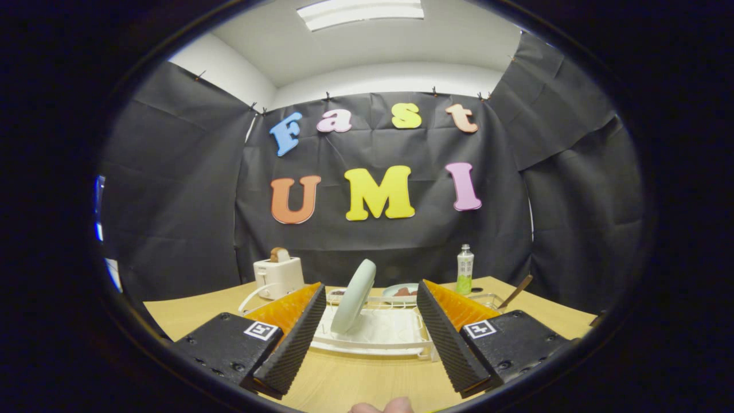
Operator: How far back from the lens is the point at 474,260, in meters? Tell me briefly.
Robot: The point at 474,260 is at a depth of 0.840 m.
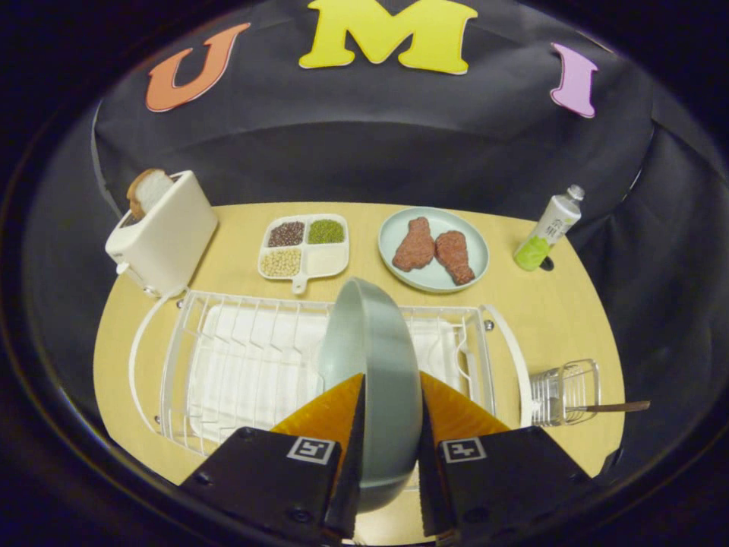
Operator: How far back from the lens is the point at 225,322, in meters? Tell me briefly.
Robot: The point at 225,322 is at a depth of 0.332 m.
